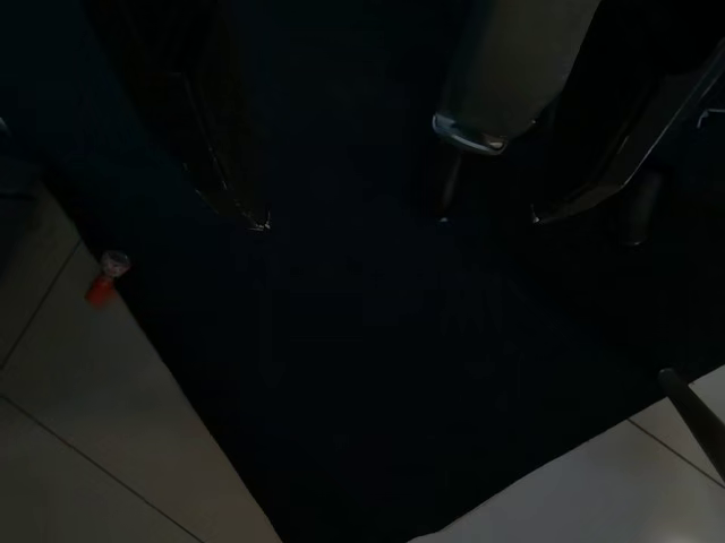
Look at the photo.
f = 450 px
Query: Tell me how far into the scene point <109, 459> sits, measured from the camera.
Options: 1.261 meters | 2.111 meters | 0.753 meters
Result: 0.753 meters
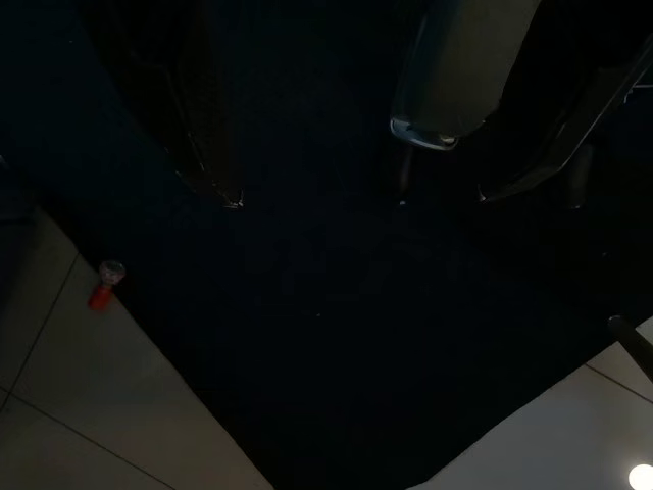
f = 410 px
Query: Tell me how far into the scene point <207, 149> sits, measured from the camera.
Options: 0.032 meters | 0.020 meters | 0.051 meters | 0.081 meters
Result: 0.081 meters
